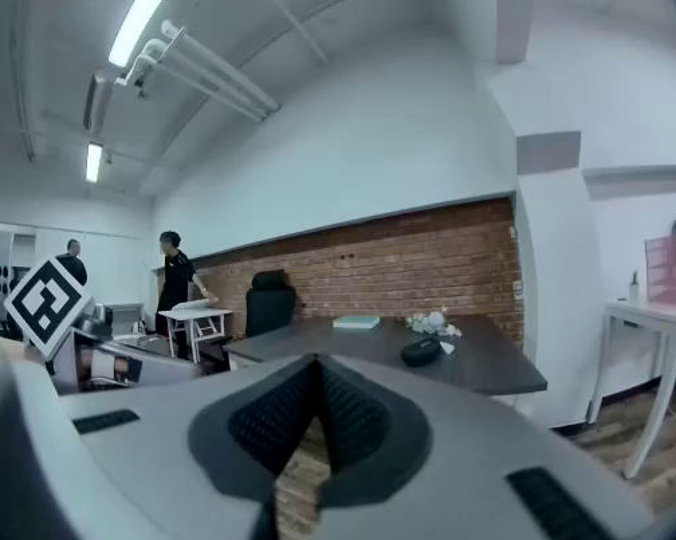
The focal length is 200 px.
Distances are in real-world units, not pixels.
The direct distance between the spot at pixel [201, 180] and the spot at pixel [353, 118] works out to 2.25 m.
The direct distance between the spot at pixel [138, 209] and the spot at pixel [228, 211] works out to 3.38 m.
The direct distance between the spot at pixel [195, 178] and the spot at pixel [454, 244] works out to 3.30 m.
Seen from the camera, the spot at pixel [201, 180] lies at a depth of 2.28 m.
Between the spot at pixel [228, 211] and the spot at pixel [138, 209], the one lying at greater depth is the spot at pixel [138, 209].
